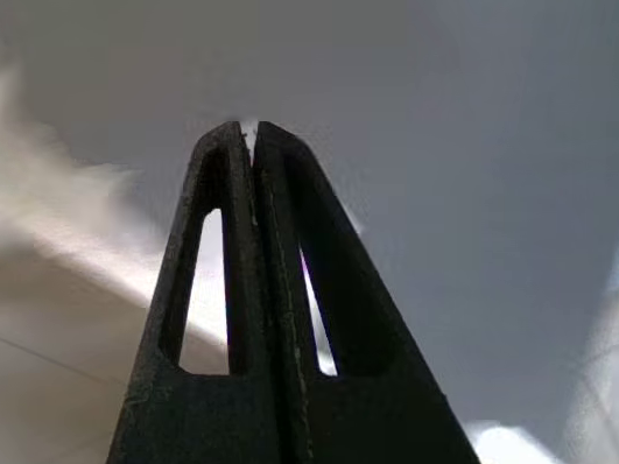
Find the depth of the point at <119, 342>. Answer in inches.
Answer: 48.9 in
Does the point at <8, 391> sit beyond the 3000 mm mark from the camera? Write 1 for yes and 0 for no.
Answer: 0
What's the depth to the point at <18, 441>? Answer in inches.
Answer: 58.4 in
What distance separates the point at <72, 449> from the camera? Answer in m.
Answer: 1.557 m
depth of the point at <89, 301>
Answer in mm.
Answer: 1131 mm
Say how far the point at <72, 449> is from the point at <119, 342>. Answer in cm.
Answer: 45.3 cm
